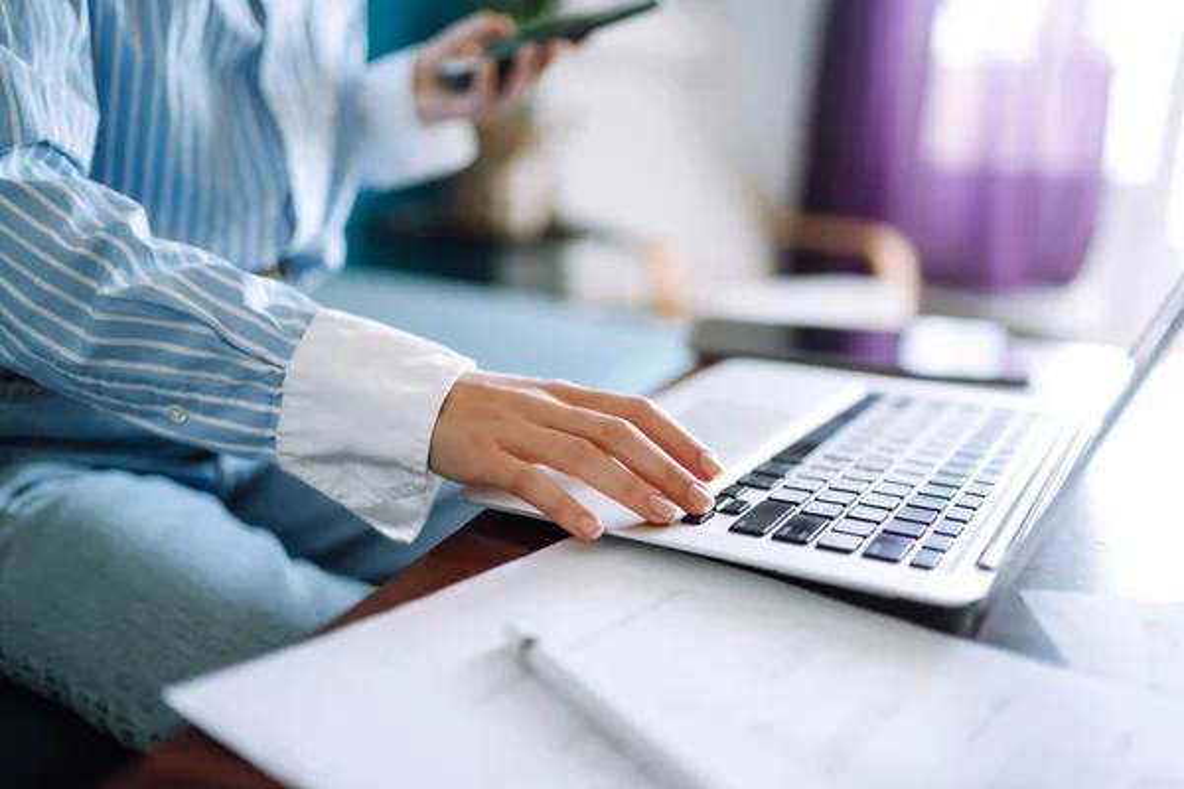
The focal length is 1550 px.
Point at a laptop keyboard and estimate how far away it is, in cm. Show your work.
Position in the image: (881, 482)
Endpoints: (683, 521), (1027, 434)
Size in pixels = √((1027 − 683)² + (521 − 434)²) = 355 px
Real size ≈ 19.4 cm
Depth = focal length × real size ÷ size in pixels = 1550 × 19.4 ÷ 355 = 84.7 cm
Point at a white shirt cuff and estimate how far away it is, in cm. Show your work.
Position in the image: (366, 419)
Endpoints: (348, 314), (387, 535)
Size in pixels = √((387 − 348)² + (535 − 314)²) = 224 px
Real size ≈ 12.2 cm
Depth = focal length × real size ÷ size in pixels = 1550 × 12.2 ÷ 224 = 84.4 cm
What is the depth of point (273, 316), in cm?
85.1
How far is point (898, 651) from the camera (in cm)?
71.7
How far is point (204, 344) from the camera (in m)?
0.85
